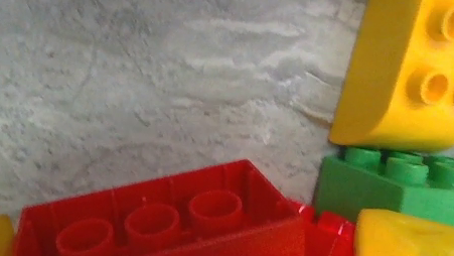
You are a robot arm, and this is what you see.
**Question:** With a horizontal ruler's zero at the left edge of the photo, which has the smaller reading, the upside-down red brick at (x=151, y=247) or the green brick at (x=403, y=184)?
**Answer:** the upside-down red brick

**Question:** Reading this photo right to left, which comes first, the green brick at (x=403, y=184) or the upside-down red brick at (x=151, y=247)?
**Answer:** the green brick

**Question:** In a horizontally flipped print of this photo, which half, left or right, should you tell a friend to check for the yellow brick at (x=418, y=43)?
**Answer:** left

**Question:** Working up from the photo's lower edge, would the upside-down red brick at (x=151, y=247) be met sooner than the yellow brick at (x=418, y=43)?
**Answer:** yes

